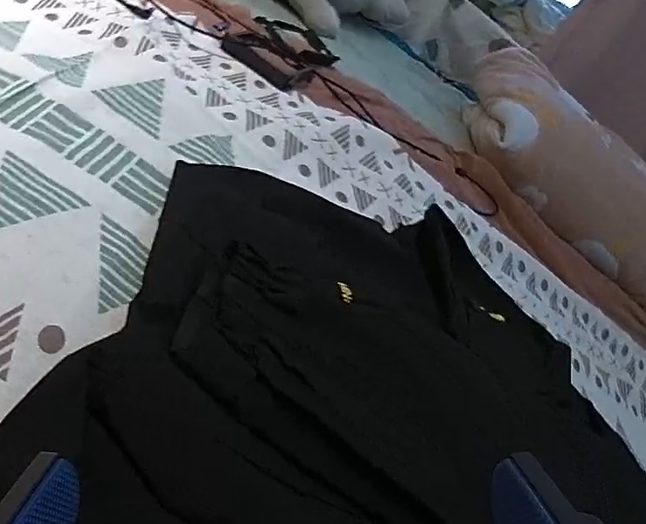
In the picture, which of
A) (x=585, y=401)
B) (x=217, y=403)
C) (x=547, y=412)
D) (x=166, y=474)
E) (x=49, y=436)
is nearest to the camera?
(x=49, y=436)

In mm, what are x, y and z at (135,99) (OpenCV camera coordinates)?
(-160, -144, 434)

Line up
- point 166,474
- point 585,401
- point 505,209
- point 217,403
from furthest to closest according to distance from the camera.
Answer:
point 505,209, point 585,401, point 217,403, point 166,474

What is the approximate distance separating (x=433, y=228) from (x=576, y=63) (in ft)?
3.847

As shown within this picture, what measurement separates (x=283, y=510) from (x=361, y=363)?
0.131 meters

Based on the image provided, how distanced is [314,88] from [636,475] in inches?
25.05

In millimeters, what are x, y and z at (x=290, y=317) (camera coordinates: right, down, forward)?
(-20, 35, 339)

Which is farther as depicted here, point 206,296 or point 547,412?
point 547,412

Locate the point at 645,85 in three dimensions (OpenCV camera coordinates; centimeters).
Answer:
(95.8, -53.6, 132.5)

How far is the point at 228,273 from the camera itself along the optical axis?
0.332m

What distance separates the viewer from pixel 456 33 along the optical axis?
4.623 ft

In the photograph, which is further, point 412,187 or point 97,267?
point 412,187

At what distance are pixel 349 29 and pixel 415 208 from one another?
709 millimetres

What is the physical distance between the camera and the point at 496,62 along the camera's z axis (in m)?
1.108

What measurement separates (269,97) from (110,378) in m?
0.449

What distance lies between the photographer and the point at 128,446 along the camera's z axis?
0.217 meters

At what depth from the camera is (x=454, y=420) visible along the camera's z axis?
0.367m

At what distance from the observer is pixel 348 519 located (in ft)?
0.847

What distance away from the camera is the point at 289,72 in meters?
0.695

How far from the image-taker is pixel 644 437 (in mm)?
613

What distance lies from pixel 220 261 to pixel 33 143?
16.1 cm

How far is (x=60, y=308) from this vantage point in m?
0.262

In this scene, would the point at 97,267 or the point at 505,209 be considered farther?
the point at 505,209
